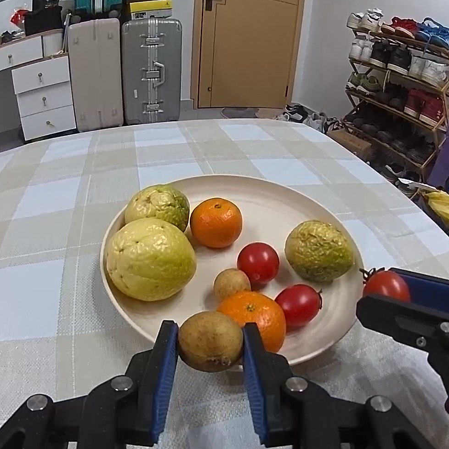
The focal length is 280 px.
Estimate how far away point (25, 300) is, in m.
0.209
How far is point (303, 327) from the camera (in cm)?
20.3
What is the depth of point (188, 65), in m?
1.632
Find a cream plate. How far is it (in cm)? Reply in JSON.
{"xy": [274, 209], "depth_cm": 30.6}
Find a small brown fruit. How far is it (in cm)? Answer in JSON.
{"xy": [210, 338], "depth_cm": 11.5}
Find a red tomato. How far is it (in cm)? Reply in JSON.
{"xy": [299, 301], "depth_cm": 18.9}
